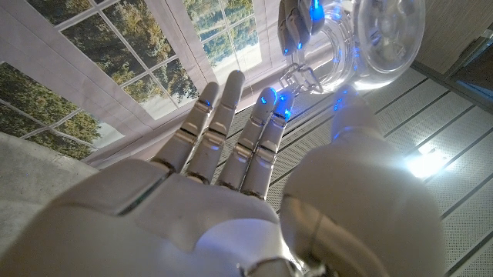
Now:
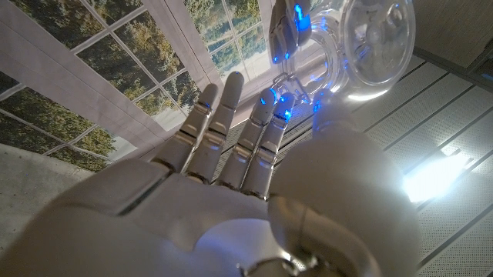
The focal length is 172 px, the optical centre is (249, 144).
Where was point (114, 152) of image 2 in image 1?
[99, 139]
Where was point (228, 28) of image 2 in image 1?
[220, 17]
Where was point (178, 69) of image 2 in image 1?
[169, 56]
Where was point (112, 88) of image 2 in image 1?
[99, 70]
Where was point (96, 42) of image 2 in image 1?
[83, 20]
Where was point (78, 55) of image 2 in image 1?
[63, 32]
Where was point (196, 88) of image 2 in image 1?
[187, 77]
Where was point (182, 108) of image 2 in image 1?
[171, 96]
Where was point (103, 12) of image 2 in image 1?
out of view
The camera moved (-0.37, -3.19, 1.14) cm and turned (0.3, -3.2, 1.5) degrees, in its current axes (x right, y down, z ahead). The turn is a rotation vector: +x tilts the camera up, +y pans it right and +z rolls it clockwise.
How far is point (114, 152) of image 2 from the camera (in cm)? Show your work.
In image 1: (99, 139)
Lens distortion: small
With the camera's turn undone = (99, 139) rotated by (-0.3, 3.2, -1.5) degrees = (115, 144)
Disparity in y = 144 − 152 = -8 px, too small to triangulate
Estimated depth ≈ 75.4 cm
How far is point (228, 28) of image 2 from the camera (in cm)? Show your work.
In image 1: (220, 17)
Lens distortion: small, but non-square pixels can throw off triangulation
Estimated depth ≈ 61.0 cm
